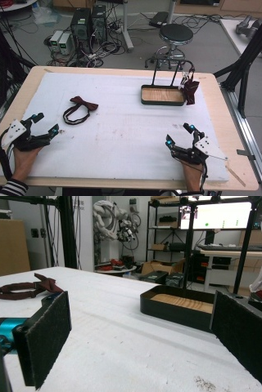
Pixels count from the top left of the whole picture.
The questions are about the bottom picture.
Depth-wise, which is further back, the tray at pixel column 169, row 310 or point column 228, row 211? Point column 228, row 211.
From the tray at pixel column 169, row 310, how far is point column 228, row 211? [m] 1.59 m.
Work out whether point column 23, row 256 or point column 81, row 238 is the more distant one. Point column 81, row 238.
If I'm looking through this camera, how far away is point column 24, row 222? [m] 2.04 m.
